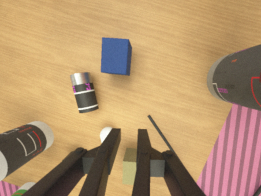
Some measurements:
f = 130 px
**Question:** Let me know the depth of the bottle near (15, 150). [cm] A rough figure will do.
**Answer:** Approximately 14 cm.

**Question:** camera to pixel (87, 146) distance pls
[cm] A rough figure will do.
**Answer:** 20 cm from the camera.

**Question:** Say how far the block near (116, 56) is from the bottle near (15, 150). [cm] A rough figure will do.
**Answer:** It's about 15 cm.

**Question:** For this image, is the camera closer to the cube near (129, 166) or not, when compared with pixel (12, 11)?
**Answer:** yep

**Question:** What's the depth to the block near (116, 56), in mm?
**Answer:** It's roughly 138 mm from the lens.

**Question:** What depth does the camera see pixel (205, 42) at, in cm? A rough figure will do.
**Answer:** 16 cm from the camera.

